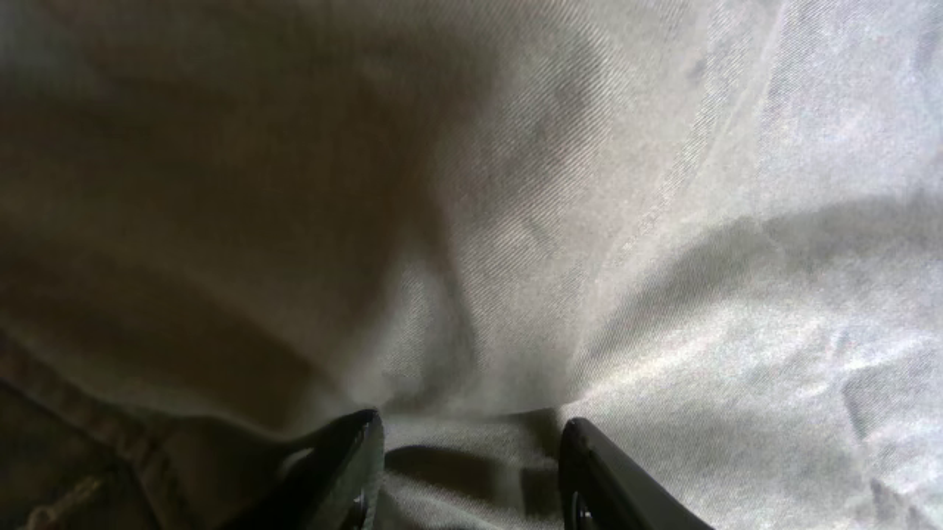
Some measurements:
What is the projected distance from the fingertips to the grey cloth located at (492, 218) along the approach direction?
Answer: 1.4 centimeters
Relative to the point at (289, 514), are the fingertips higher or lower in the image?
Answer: higher
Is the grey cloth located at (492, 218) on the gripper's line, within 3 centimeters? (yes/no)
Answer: no
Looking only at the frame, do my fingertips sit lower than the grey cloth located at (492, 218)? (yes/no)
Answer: yes
